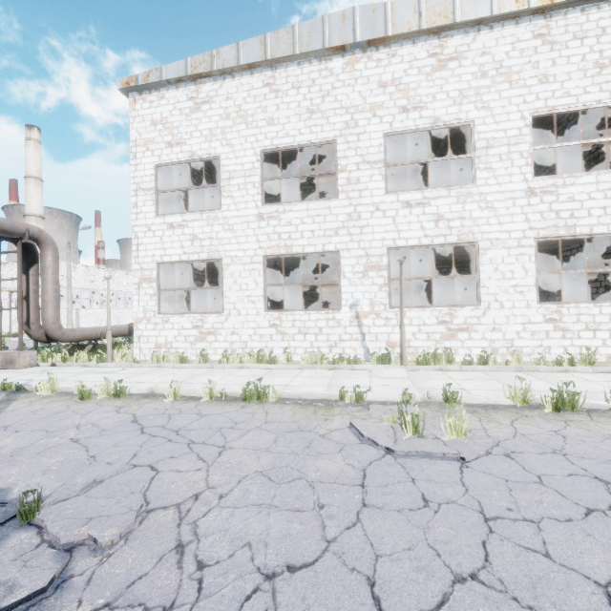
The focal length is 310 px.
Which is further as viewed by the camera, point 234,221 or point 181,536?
point 234,221

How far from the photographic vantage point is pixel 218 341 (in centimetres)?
1174

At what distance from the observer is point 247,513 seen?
2.77 metres

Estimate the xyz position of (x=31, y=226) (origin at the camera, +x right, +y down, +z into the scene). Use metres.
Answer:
(-10.30, -2.97, 11.51)

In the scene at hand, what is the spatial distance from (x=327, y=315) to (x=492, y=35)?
417 inches

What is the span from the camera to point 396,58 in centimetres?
1054

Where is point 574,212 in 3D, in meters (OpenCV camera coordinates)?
(8.31, -2.88, 9.45)

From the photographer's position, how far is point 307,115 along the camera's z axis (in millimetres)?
11133

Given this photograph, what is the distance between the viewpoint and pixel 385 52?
1062 cm

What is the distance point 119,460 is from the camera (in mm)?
3842

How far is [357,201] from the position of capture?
10.8 m

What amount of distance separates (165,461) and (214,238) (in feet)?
30.8

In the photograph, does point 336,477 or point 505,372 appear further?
point 505,372

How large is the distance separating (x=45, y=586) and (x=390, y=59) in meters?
14.2

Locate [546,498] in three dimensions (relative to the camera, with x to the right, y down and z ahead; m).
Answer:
(2.25, 1.81, 2.86)

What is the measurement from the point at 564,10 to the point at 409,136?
26.6 feet

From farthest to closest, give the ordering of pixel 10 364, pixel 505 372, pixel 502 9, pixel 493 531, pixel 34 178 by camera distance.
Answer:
pixel 34 178
pixel 10 364
pixel 502 9
pixel 505 372
pixel 493 531

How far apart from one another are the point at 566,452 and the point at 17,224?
52.8ft

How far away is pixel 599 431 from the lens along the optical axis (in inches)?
170

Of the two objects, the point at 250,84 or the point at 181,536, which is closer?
the point at 181,536

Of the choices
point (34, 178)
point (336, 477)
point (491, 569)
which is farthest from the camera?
point (34, 178)

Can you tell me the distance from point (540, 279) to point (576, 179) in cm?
800

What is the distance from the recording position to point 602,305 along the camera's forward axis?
9273mm
